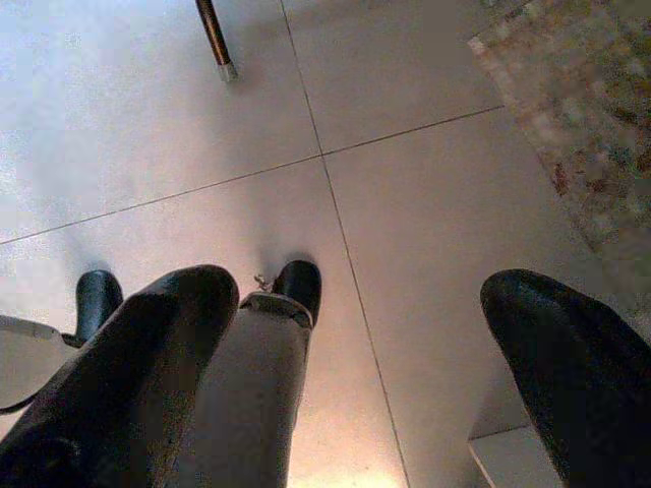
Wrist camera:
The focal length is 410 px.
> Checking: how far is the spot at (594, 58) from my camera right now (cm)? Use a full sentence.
The spot at (594, 58) sits 62.4 centimeters from the camera.
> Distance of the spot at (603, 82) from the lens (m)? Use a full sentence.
Relative to the camera, the spot at (603, 82) sits at a depth of 0.624 meters.
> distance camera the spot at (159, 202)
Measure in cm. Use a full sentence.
From the viewpoint of this photo, the spot at (159, 202) is 62.0 centimeters away.
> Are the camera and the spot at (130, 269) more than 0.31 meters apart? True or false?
True
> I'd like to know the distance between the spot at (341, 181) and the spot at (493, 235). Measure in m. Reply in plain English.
Straight-line distance, the spot at (341, 181) to the spot at (493, 235): 0.242 meters.
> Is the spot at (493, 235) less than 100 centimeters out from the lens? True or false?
True
